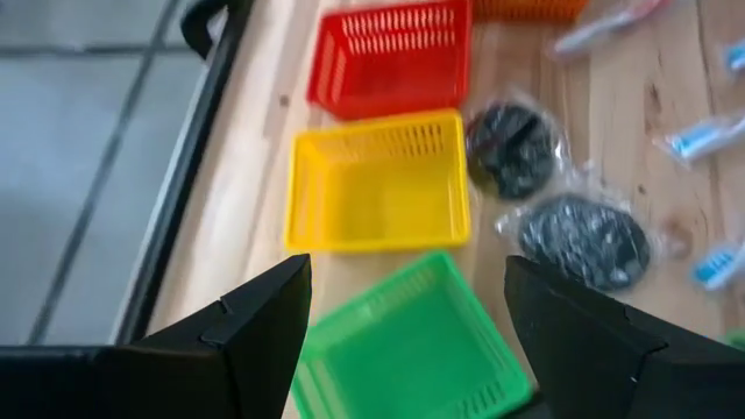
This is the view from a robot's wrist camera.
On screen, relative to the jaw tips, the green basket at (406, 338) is lower.
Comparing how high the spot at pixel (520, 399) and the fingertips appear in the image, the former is lower.
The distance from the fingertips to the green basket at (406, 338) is 229 mm.
